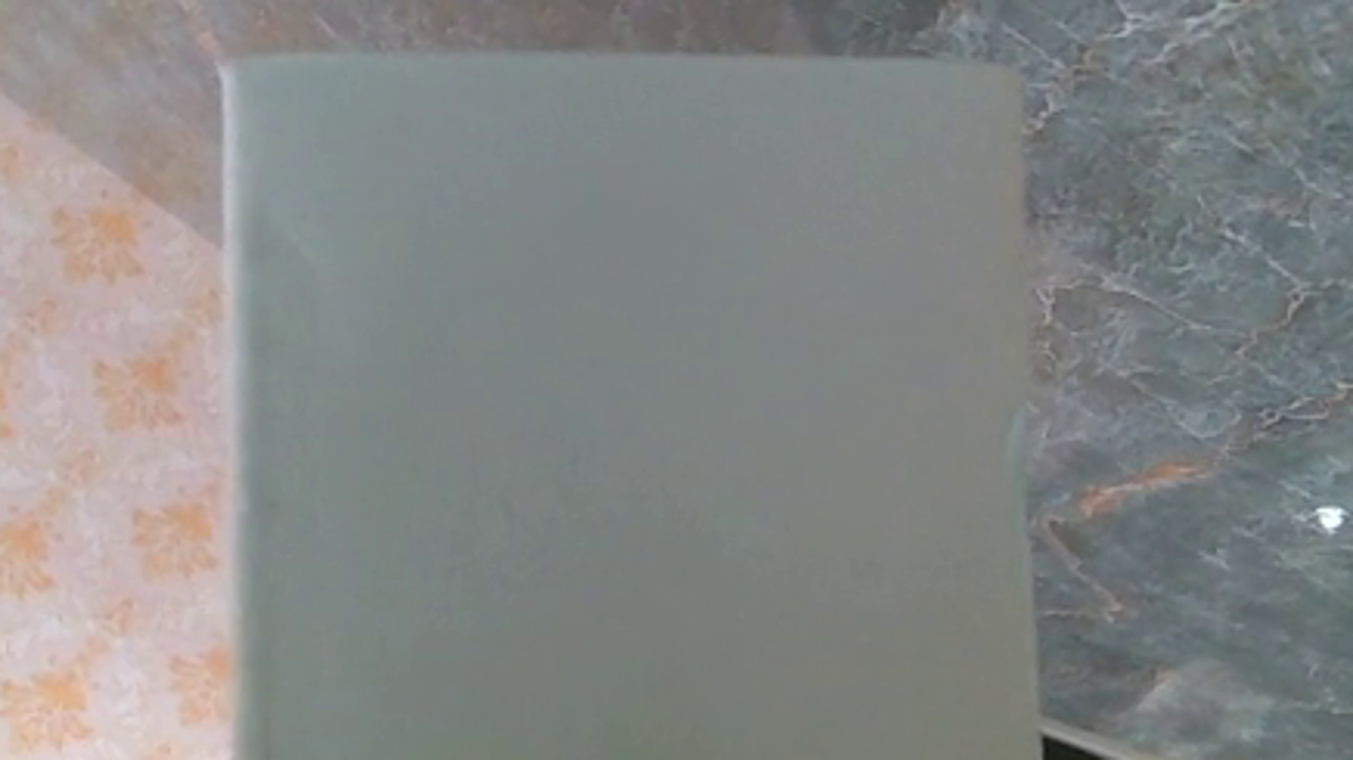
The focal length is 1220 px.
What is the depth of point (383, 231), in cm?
6.1
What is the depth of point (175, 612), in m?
0.754
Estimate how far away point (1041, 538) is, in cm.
29.4
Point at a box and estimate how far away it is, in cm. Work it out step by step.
Location: (634, 600)
Edges: (239, 614), (1033, 599)
Apparent size = √((1033 − 239)² + (614 − 599)²) = 794 px
Real size ≈ 4.0 cm
Distance from the camera = focal length × real size ÷ apparent size = 1220 × 4.0 ÷ 794 = 6.1 cm
